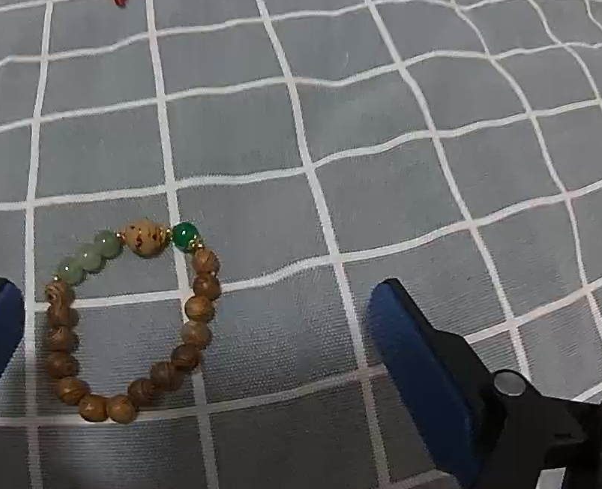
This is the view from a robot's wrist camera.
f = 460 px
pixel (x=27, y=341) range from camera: 5 inches
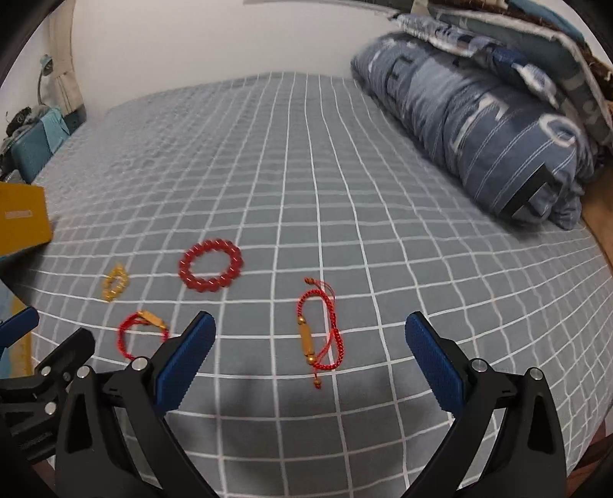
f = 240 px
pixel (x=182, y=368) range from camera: 3 inches
